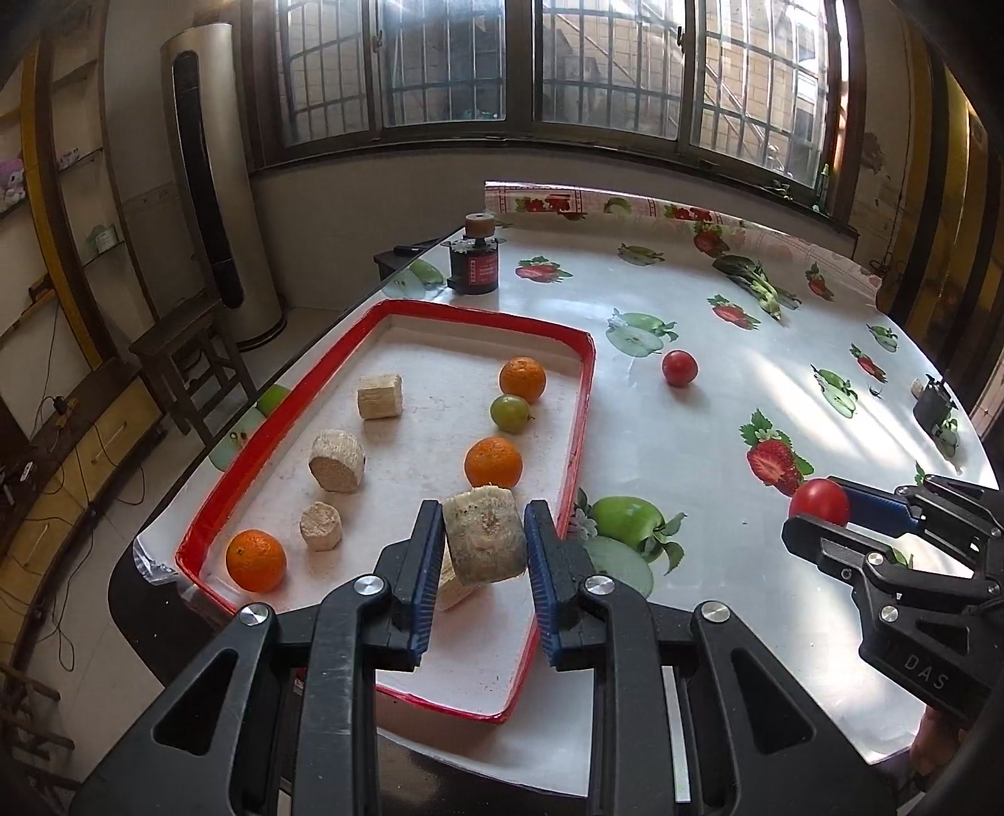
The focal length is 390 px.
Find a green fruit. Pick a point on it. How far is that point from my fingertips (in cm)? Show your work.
Where the fingertips would meet: pixel (482, 512), depth: about 13.1 cm
Green fruit: pixel (510, 413), depth: about 26.5 cm
Forward = object depth - fingertip depth = 26.5 - 13.1 = 13.4 cm
Right of the fingertips: about 1.9 cm
Down from the fingertips: about -3.3 cm
Distance = sqrt(forward^2 + right^2 + down^2) = sqrt(13.4^2 + 1.9^2 + (-3.3)^2) = 13.9 cm
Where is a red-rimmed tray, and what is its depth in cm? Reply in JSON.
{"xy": [581, 401], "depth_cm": 28.3}
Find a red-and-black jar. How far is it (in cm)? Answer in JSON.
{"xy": [475, 260], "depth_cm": 41.5}
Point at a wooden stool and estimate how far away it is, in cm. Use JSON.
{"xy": [176, 326], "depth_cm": 107.0}
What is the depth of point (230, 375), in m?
1.518
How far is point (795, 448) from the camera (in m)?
0.258
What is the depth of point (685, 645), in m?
0.062
